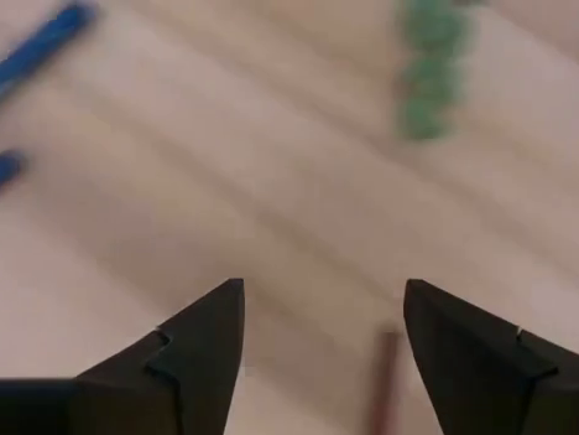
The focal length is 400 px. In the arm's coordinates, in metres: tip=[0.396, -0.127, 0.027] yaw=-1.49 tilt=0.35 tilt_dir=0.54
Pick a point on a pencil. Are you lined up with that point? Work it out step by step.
Pencil: at (1, 167)
Where the gripper would land: (335, 276)
Gap right in the picture ≈ -0.119 m
Gap up in the picture ≈ 0.037 m
Picture right, in the arm's axes = (cos(yaw), sin(yaw)) = (cos(-1.49), sin(-1.49)) = (0.081, -0.997)
Picture up, in the arm's axes = (-sin(yaw), cos(yaw)) = (0.997, 0.081)
Move = gap right · picture right + gap up · picture up = -0.119 · (0.081, -0.997) + 0.037 · (0.997, 0.081) = (0.027, 0.122) m
Goal = tip + move = (0.396, -0.127) + (0.027, 0.122) = (0.423, -0.005) m
Length of the move = √(0.027² + 0.122²) = 0.125 m
Lined up (within 0.02 m)? 0.125 ≥ 0.02, so no
